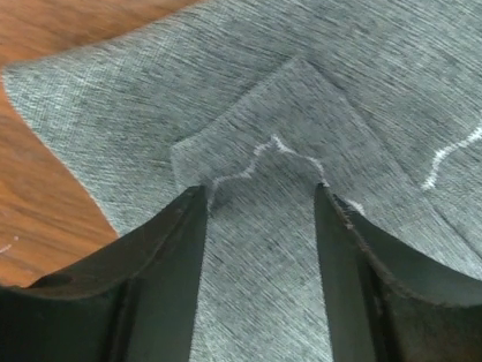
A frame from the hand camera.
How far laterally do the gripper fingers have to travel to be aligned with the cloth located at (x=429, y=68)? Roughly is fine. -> Right 5 centimetres.
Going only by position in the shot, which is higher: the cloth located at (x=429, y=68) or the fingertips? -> The cloth located at (x=429, y=68).
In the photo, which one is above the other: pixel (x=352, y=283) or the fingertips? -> The fingertips.
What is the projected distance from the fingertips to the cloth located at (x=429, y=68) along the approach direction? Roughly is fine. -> 2 centimetres.
